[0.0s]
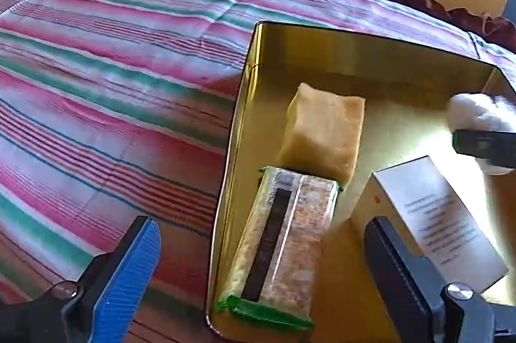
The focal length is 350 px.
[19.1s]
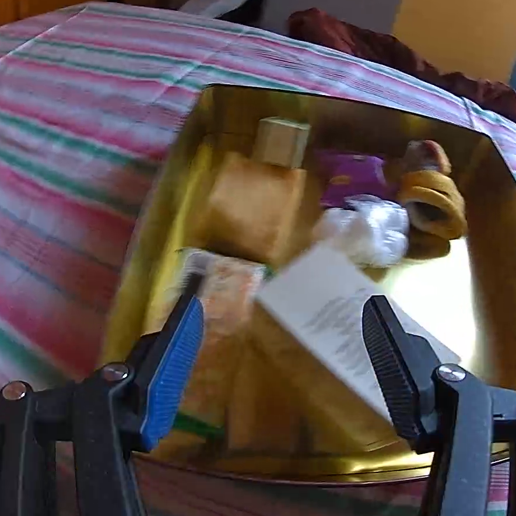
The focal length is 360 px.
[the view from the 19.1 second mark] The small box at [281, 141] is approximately 4 cm in width.
